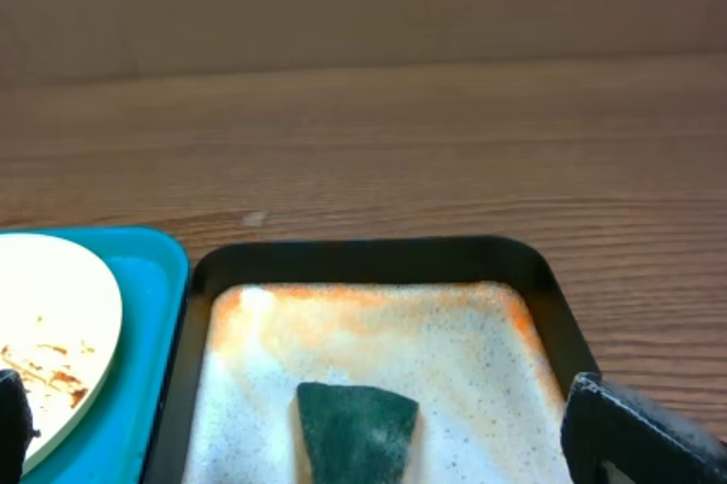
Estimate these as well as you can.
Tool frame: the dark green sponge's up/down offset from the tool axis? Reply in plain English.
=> You need 0.111 metres down.
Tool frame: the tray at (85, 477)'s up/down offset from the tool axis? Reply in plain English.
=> You need 0.147 metres down.
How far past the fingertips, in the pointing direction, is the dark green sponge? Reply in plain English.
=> 0.104 metres from the fingertips.
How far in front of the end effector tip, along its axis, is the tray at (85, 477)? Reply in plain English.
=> Approx. 0.102 metres.
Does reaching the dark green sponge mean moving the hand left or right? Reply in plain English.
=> Right, that's it.
